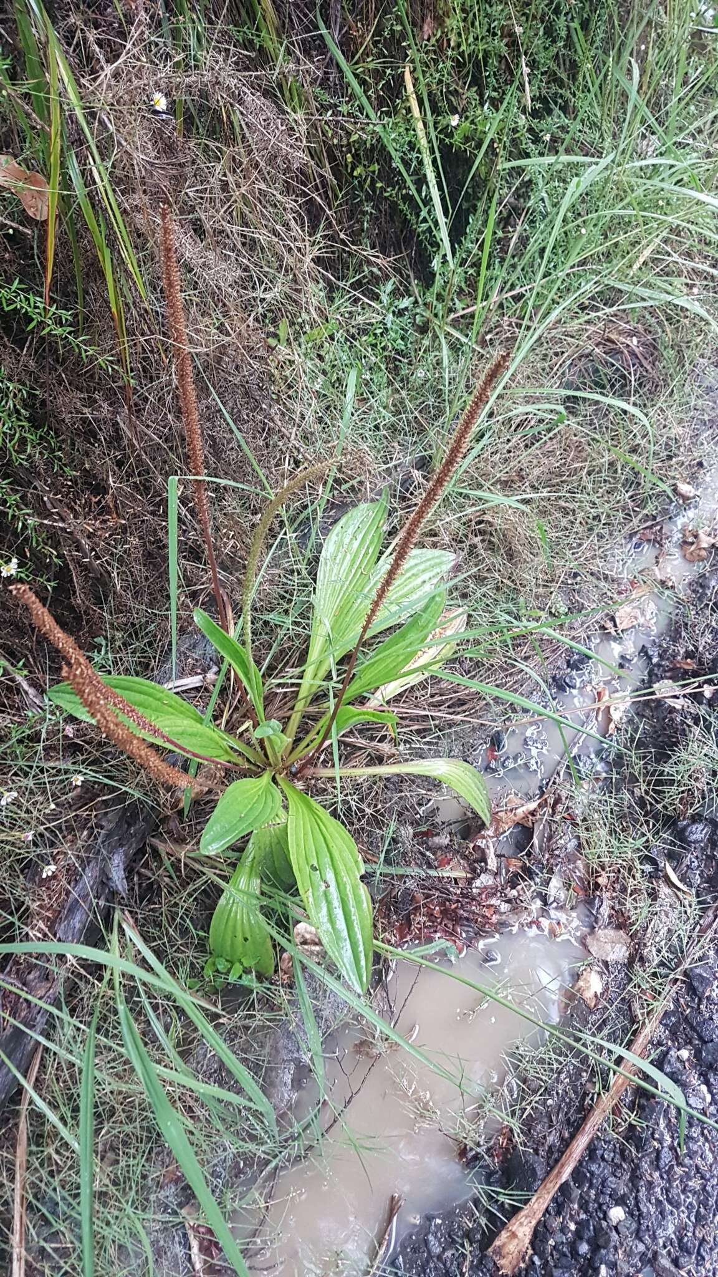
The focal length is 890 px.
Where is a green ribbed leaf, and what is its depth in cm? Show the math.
Pixel: (330, 884)
Endpoints: (284, 779), (363, 991)
Apparent size = sqrt((363 - 284)^2 + (991 - 779)^2) = 226 px
Real size: about 17.8 cm
Distance from the camera = focal length * real size / apparent size = 890 * 17.8 / 226 = 70.1 cm
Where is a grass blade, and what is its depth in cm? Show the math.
Pixel: (172, 565)
Endpoints: (170, 475), (172, 679)
Apparent size = sqrt((172 - 170)^2 + (679 - 475)^2) = 204 px
Real size: about 15.7 cm
Distance from the camera = focal length * real size / apparent size = 890 * 15.7 / 204 = 68.5 cm
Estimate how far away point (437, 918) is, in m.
0.893
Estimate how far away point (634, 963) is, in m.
0.879
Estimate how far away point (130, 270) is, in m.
0.760
